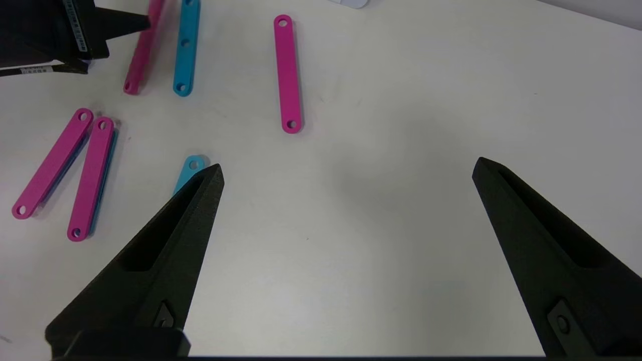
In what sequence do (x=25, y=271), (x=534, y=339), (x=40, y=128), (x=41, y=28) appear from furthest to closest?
(x=40, y=128)
(x=25, y=271)
(x=534, y=339)
(x=41, y=28)

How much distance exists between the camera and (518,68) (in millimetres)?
343

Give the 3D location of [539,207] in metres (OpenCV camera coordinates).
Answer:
(0.062, 0.007, 0.093)

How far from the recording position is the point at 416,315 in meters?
0.31

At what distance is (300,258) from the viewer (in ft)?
1.05

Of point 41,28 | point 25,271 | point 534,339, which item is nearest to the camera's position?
point 41,28

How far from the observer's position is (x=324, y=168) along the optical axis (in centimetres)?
33.3

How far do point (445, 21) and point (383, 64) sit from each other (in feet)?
0.28

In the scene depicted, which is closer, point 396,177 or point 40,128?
point 396,177

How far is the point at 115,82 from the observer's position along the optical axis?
1.177 ft

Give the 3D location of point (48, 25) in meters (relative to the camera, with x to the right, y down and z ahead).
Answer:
(-0.201, -0.117, 0.237)

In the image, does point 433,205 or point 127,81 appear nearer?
point 433,205

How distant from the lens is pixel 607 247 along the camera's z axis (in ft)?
1.02

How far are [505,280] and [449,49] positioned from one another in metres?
0.24

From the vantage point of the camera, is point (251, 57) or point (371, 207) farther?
point (251, 57)

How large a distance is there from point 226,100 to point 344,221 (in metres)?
0.18

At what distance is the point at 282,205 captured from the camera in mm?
329

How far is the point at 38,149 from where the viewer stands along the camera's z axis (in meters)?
0.35

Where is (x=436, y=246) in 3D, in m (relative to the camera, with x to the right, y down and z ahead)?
(0.109, 0.060, 0.316)

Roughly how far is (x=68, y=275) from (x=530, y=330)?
45.2 centimetres

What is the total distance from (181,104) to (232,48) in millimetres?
83

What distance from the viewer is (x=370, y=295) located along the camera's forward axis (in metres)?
0.31

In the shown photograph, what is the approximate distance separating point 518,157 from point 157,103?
38.3 centimetres
